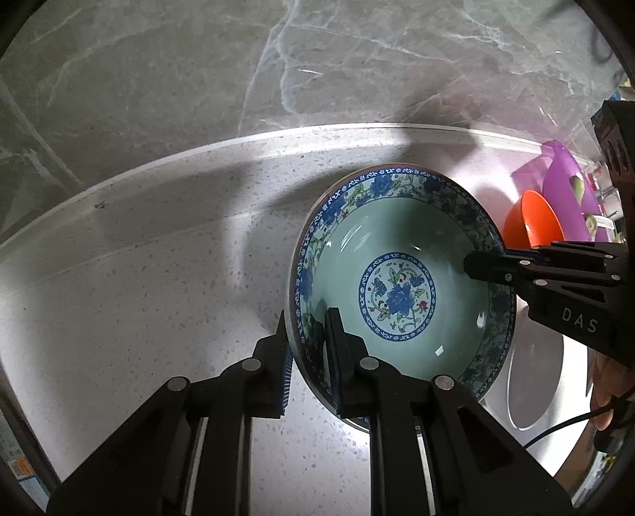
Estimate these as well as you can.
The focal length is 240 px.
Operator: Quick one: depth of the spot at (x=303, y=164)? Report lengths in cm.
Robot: 16.0 cm
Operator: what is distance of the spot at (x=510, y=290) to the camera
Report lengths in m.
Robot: 0.134 m
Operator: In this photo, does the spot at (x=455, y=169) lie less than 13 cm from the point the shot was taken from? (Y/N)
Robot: N
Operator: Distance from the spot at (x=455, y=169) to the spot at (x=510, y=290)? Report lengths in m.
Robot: 0.150 m
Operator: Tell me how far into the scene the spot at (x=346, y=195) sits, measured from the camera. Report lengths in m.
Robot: 0.129 m
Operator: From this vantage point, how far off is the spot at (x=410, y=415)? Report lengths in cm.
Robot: 5.3 cm
